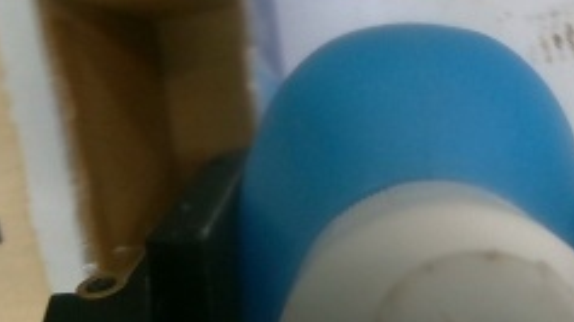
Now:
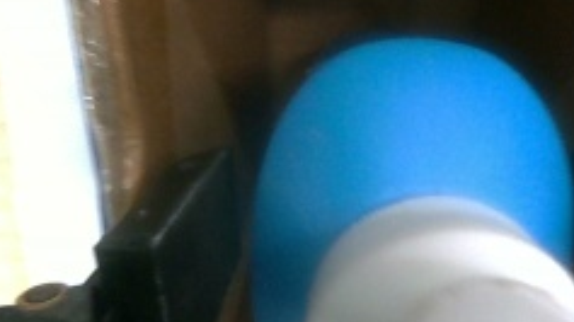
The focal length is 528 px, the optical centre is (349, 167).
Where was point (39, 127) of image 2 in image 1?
[42, 161]
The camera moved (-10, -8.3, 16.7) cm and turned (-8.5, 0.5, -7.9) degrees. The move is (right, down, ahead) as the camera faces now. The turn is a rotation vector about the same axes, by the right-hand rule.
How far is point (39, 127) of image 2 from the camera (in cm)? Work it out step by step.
In image 1: (42, 161)
Lens distortion: small
Without the rotation = (42, 161) rotated by (8.5, -0.5, 7.9) degrees = (39, 38)
Parallax in y = 38 − 127 = -89 px
Pixels from centre = 38 − 167 = -129 px
Depth = (focal length × move down − pixels from centre × move ahead) / parallax = (528 × (-8.3) − (-129) × 16.7) / (-89) = (-4382.4 − (-2154.3)) / (-89) = -2228.1 / (-89) = 25.0 cm
